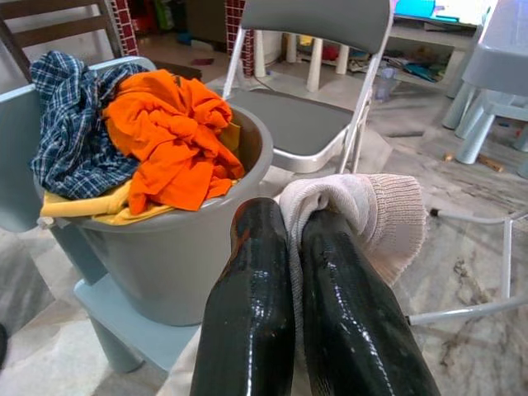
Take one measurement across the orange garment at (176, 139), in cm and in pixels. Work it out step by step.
True span ≈ 13.6 cm
Endpoints: (124, 154), (227, 125)
Span in pixels = sqrt((227 - 124)^2 + (154 - 125)^2) = 107 px
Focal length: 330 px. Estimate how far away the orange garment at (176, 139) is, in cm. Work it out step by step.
Depth = focal length * true span / span in pixels = 330 * 13.6 / 107 = 41.9 cm
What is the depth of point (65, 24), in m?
1.063
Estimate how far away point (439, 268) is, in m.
1.032
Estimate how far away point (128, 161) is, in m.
0.409
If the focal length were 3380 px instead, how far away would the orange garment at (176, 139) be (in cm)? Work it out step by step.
Depth = focal length * true span / span in pixels = 3380 * 13.6 / 107 = 429.6 cm
